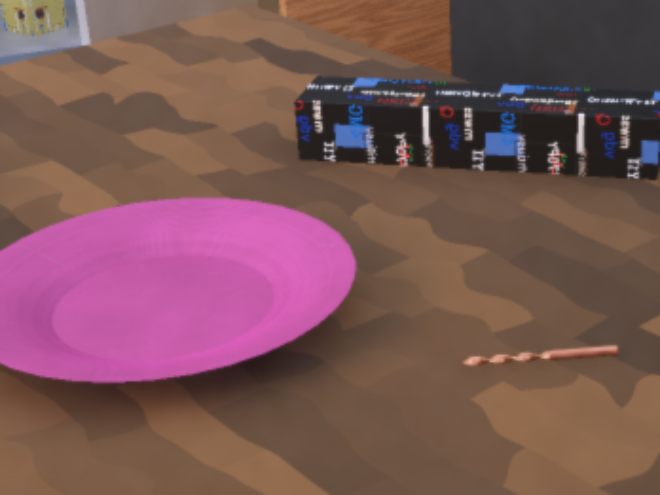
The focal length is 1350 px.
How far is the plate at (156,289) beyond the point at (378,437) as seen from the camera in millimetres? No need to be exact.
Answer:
113 mm
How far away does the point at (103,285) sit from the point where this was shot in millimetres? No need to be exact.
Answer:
635 mm
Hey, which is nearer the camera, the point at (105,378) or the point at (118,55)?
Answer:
The point at (105,378)
